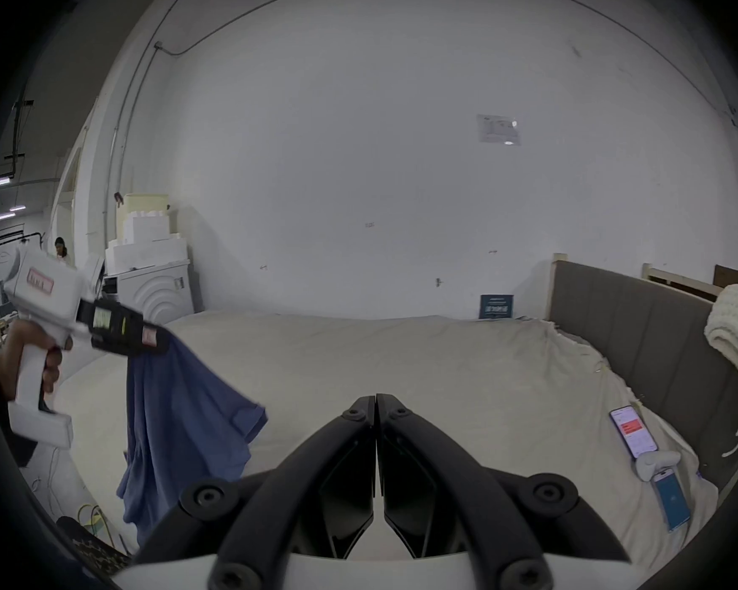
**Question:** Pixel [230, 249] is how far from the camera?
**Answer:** It's 135.7 cm away.

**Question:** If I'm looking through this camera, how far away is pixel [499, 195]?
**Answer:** Estimated at 98.3 cm.

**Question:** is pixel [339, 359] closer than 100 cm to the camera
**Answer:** Yes

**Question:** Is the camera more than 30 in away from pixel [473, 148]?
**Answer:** Yes

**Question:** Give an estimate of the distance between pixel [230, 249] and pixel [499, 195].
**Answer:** Roughly 157.4 cm.

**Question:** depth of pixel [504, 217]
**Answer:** That's 100.2 cm.

